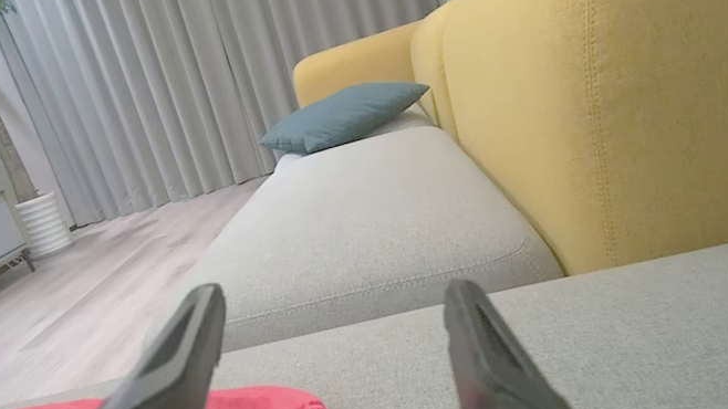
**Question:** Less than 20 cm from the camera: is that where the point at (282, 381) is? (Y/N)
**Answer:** N

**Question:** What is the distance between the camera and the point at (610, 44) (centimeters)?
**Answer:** approx. 53.2 cm

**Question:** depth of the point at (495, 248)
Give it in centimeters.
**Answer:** approx. 66.9 cm

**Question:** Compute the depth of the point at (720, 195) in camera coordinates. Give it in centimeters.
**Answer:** approx. 54.6 cm

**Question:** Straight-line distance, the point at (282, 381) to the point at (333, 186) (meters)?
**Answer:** approx. 0.726 m

